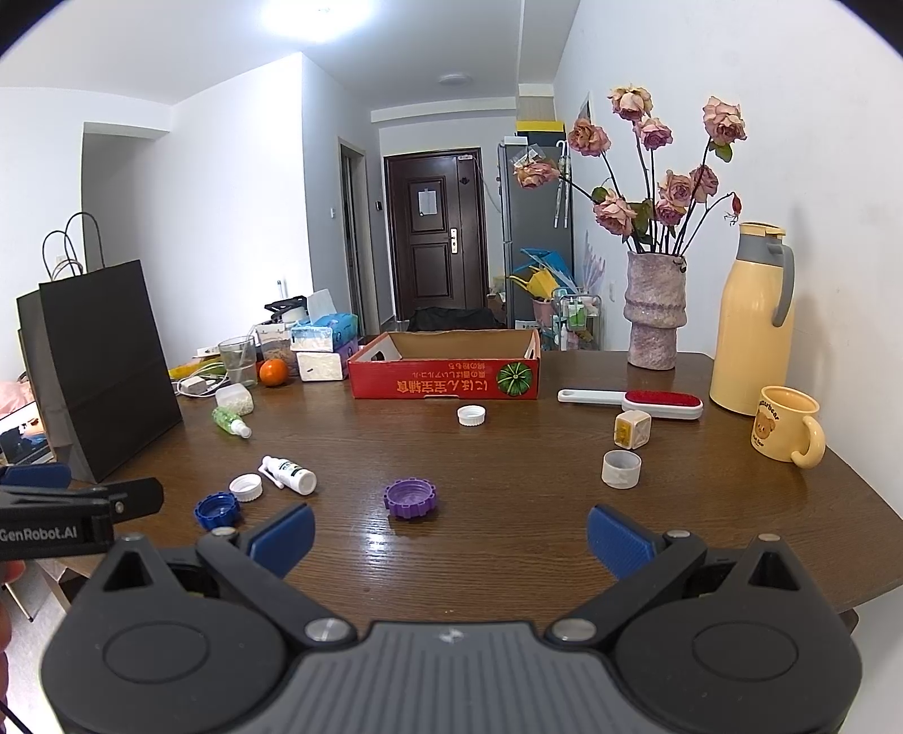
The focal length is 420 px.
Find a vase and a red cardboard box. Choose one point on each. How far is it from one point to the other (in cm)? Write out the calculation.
Vase: at (656, 279), depth ~ 71.9 cm
Red cardboard box: at (496, 365), depth ~ 67.1 cm
Gap across the image ~ 37.0 cm
Depth gap = 71.9 - 67.1 = 4.8 cm
Distance = sqrt(gap across the image**2 + depth gap**2) = sqrt(37.0**2 + 4.8**2) = 37.3 cm
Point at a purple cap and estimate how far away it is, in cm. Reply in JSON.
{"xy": [409, 498], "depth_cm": 43.3}
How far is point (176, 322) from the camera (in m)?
3.145
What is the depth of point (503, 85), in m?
3.361
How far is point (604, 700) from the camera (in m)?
0.040
